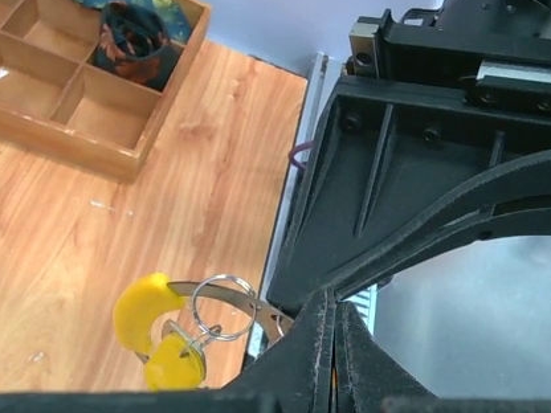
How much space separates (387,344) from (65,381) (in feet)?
1.03

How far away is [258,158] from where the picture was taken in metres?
0.64

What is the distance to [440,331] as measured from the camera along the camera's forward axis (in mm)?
578

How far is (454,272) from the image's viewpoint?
0.63m

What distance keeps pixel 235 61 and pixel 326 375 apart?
26.33 inches

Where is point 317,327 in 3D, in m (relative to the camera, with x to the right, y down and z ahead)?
(0.009, 0.026, 0.111)

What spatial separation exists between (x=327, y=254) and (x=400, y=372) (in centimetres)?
8.7

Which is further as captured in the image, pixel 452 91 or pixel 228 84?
pixel 228 84

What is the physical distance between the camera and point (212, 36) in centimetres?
78.0

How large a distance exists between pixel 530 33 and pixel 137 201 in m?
0.45

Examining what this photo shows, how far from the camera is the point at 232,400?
0.03 metres

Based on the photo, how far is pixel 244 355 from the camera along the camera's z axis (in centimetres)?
50.1

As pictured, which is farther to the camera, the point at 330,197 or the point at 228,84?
the point at 228,84

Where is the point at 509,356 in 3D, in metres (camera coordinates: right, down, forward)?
(0.282, 0.181, 0.587)

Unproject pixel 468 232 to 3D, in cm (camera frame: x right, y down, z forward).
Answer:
(6.9, 0.9, 17.9)

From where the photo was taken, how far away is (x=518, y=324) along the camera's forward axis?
61.7cm

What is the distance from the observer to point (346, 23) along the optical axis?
730 mm

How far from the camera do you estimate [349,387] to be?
0.257 feet

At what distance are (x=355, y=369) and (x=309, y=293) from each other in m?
0.08

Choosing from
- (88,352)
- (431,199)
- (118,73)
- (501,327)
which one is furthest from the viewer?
(501,327)

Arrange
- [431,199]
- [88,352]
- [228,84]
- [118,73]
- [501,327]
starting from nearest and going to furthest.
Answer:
[431,199] < [88,352] < [118,73] < [501,327] < [228,84]

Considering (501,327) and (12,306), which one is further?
(501,327)

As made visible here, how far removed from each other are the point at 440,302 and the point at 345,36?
398 mm
